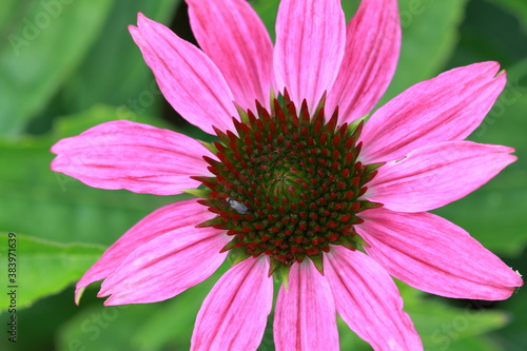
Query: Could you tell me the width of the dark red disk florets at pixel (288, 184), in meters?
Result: A grasp on the dark red disk florets at pixel (288, 184) requires a jaw opening of about 0.030 m.
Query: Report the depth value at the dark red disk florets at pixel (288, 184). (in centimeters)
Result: The dark red disk florets at pixel (288, 184) lies at roughly 17.7 cm from the camera.
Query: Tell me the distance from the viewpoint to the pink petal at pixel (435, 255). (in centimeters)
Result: The depth of the pink petal at pixel (435, 255) is 16.2 cm.
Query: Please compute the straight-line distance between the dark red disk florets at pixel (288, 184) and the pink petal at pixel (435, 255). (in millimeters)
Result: The straight-line distance between the dark red disk florets at pixel (288, 184) and the pink petal at pixel (435, 255) is 30 mm.
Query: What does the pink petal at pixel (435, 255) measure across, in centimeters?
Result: The pink petal at pixel (435, 255) has a width of 1.2 cm.
